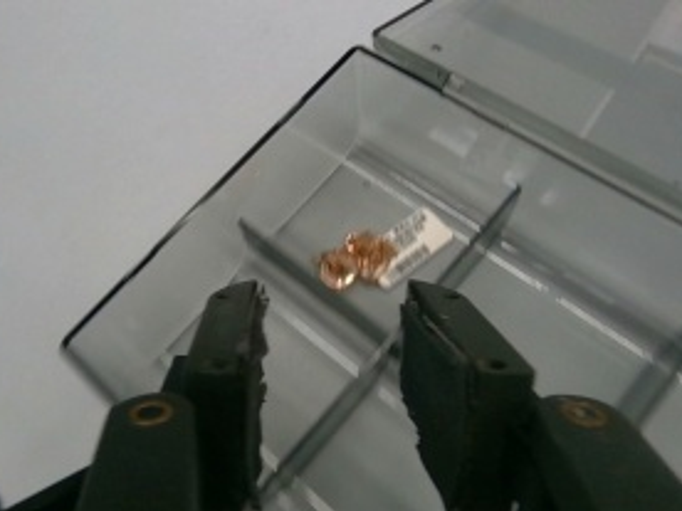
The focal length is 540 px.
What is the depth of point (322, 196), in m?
0.190
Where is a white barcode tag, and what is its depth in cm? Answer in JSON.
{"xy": [421, 233], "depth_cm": 17.9}
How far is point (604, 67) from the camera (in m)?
0.194
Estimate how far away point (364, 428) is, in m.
0.164
